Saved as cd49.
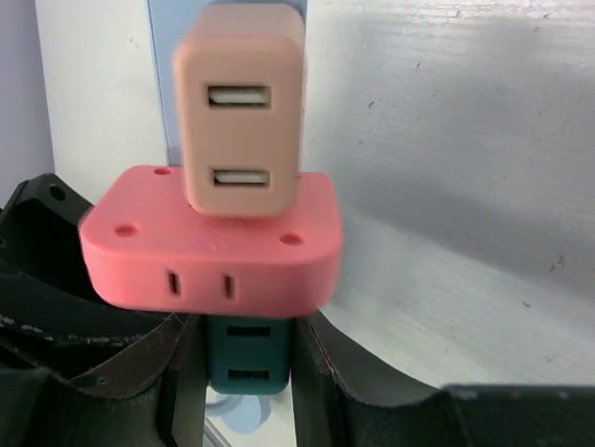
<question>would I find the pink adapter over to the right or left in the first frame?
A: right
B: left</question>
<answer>B</answer>
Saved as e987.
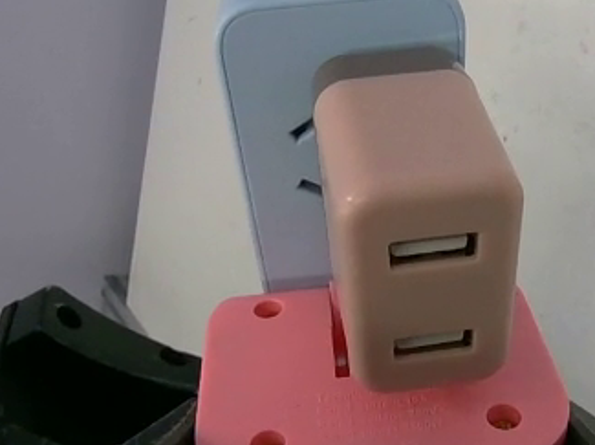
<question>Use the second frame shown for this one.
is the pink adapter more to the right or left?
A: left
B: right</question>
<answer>B</answer>
